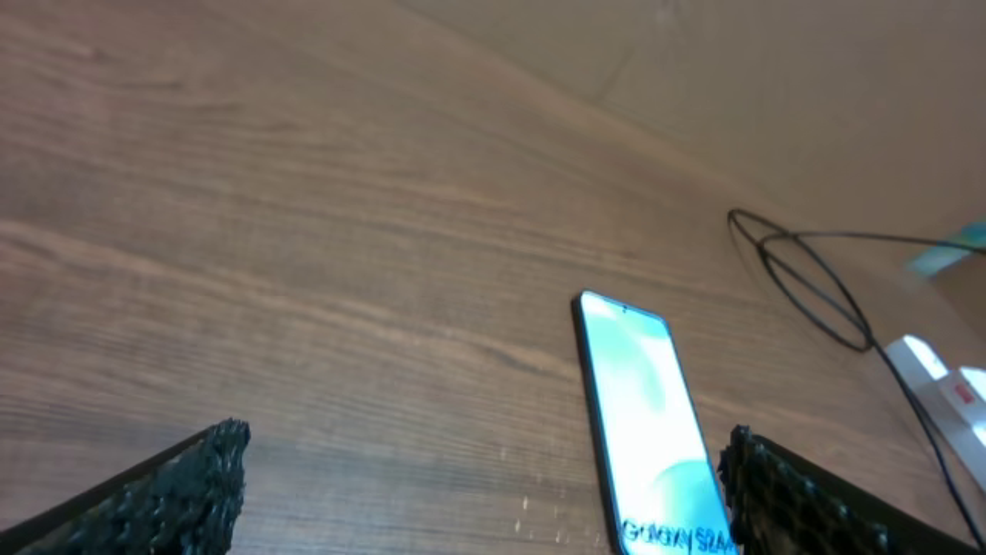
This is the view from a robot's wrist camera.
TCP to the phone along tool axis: 10 cm
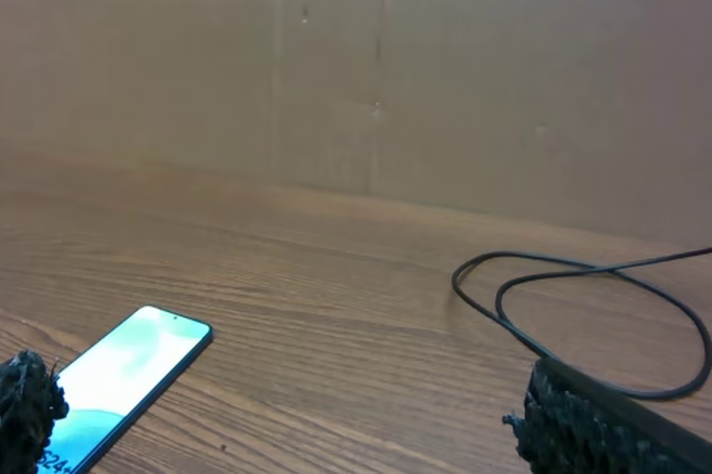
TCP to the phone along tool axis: 19 cm
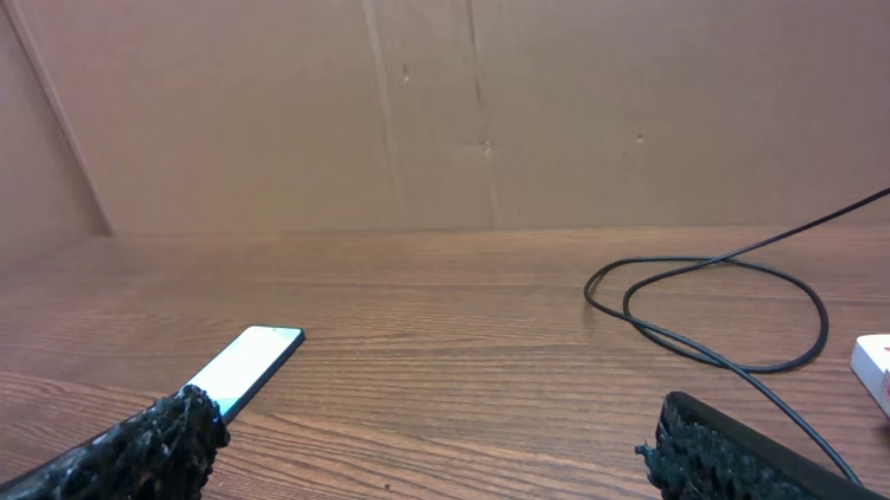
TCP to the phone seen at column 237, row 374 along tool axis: 26 cm
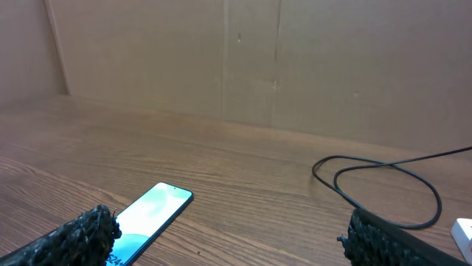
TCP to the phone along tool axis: 19 cm
